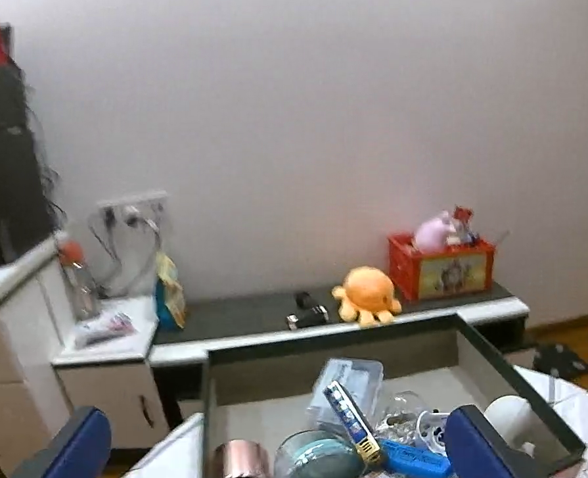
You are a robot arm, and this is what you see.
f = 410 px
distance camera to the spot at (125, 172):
1.21 metres
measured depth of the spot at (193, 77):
1.16 metres
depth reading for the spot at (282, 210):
1.30 metres
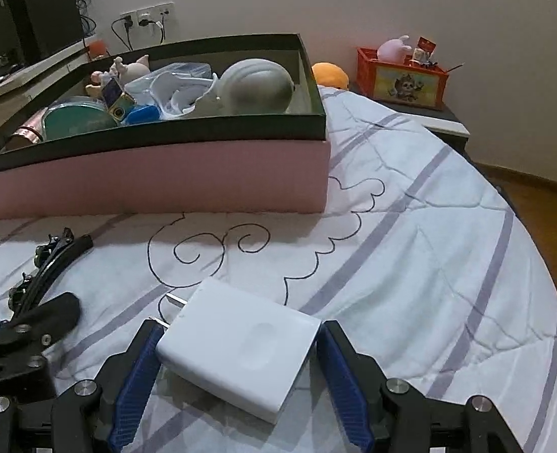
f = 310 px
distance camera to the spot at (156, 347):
0.09 metres
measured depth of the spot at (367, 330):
0.12 metres
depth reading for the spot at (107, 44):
1.04 metres
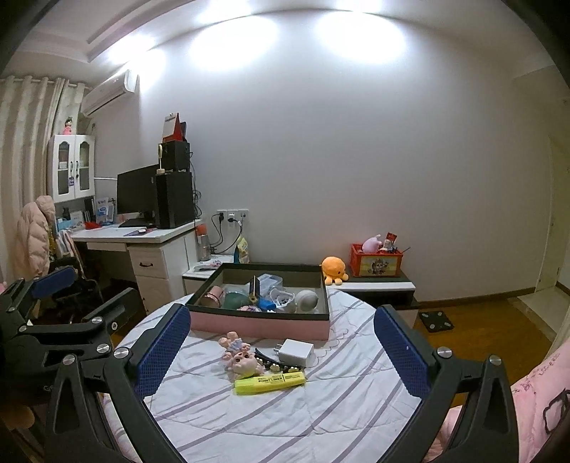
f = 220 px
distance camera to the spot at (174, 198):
1.26 metres
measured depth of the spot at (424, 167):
1.23 metres
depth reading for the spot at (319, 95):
1.22 metres
